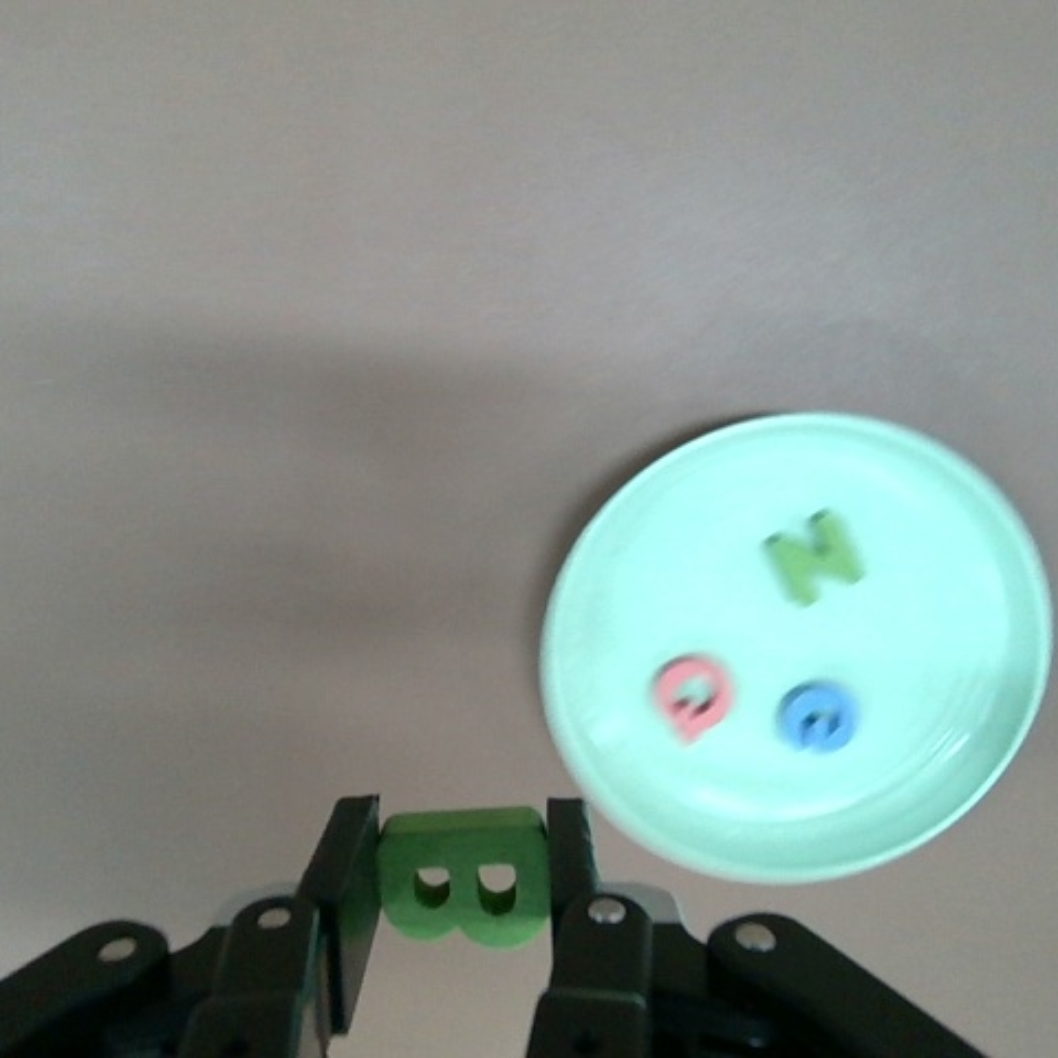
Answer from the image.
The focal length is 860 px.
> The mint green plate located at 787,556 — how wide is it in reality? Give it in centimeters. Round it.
That'd be about 20 centimeters.
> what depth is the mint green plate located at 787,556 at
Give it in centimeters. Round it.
The mint green plate located at 787,556 sits about 35 centimeters away.
